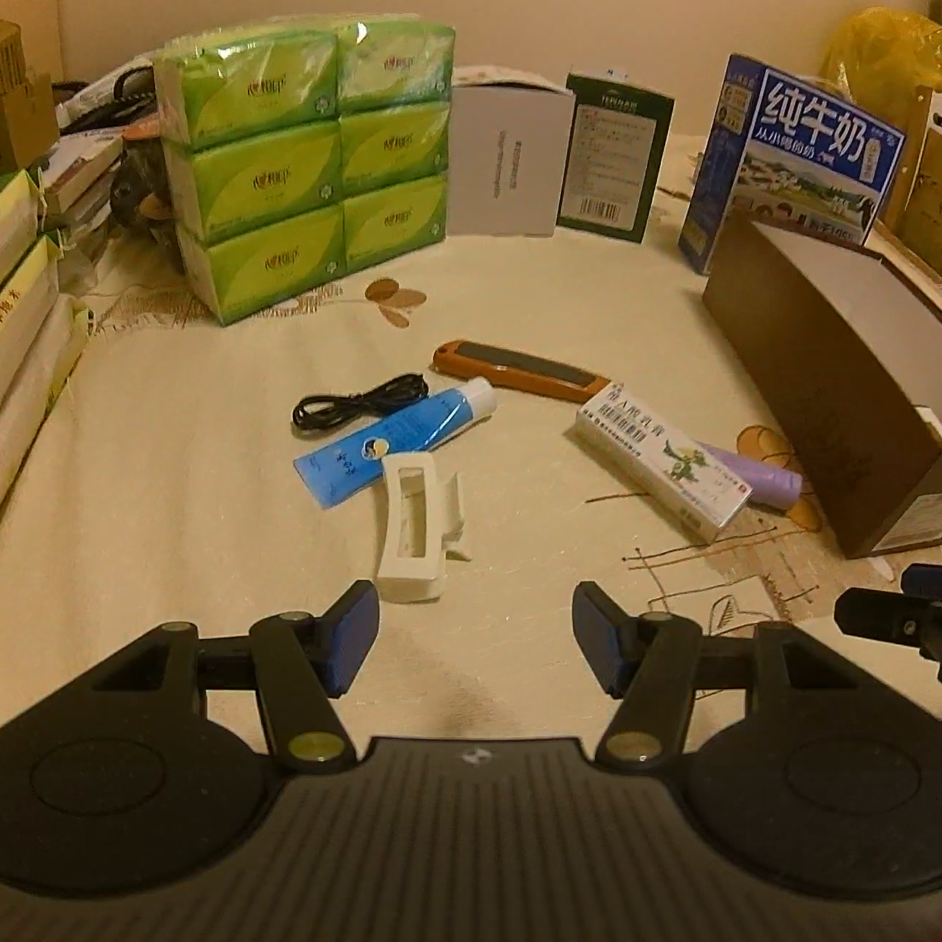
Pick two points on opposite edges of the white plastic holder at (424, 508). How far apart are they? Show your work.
Real size ≈ 8.4 cm
Edge pixels: (421, 601), (429, 454)
Apparent size = √((429 − 421)² + (601 − 454)²) = 147 px
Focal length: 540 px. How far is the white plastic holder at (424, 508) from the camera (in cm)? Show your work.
Distance = focal length × real size ÷ apparent size = 540 × 8.4 ÷ 147 = 30.9 cm
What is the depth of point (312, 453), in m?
0.34
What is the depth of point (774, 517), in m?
0.34
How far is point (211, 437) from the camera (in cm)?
34.8
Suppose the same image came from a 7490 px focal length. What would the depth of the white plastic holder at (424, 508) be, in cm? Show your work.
Distance = focal length × real size ÷ apparent size = 7490 × 8.4 ÷ 147 = 428.0 cm
